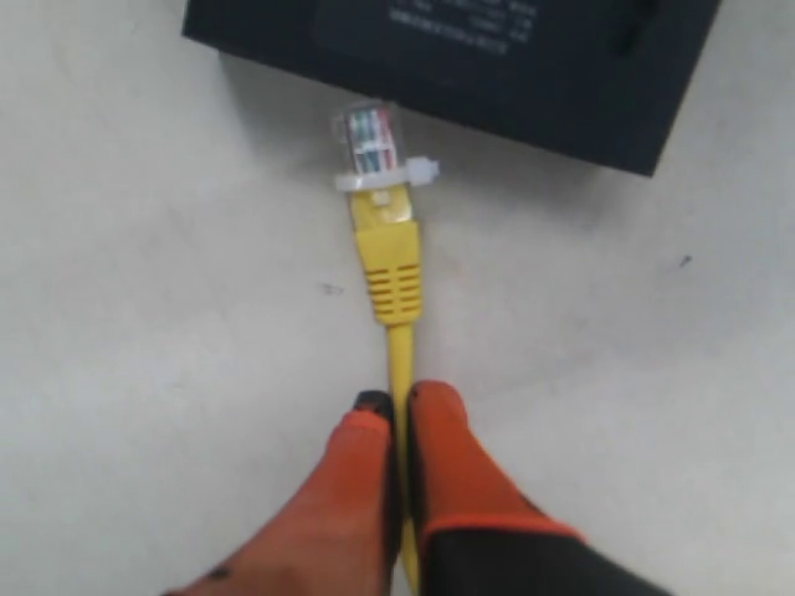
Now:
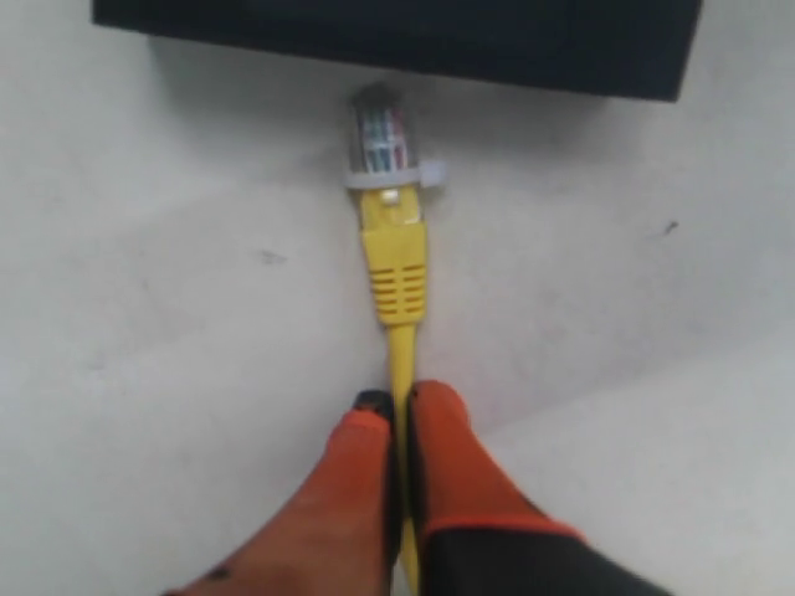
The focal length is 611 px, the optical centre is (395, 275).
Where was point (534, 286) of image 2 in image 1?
[563, 322]
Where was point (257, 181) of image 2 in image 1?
[320, 235]
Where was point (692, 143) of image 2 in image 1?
[699, 195]
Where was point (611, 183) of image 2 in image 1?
[628, 230]
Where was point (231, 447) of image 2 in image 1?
[294, 470]
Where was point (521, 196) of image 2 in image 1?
[548, 244]
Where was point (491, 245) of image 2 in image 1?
[522, 286]
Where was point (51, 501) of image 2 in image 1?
[135, 518]
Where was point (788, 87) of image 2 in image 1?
[783, 145]
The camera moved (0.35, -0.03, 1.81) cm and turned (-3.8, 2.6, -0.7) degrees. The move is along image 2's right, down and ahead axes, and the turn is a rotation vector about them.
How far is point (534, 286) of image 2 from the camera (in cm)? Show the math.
In image 1: (563, 322)
Lens distortion: small
With the camera's turn undone = (563, 322) rotated by (3.8, -2.6, 0.7) degrees = (533, 283)
Disparity in y = 283 - 286 = -3 px, too small to triangulate
Estimated depth: about 12.9 cm
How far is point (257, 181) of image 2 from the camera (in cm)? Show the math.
In image 1: (320, 235)
Lens distortion: small
With the camera's turn undone = (320, 235) rotated by (3.8, -2.6, 0.7) degrees = (292, 193)
Disparity in x = 292 - 257 = 35 px
Pixels from centre = 292 - 395 = -103 px
Depth = (focal length * move right - pixels from centre * move ahead) / disparity = (611 * 0.35 - (-103) * 1.81) / 35 = (213.85 - (-186.43)) / 35 = 400.28 / 35 = 11.4 cm
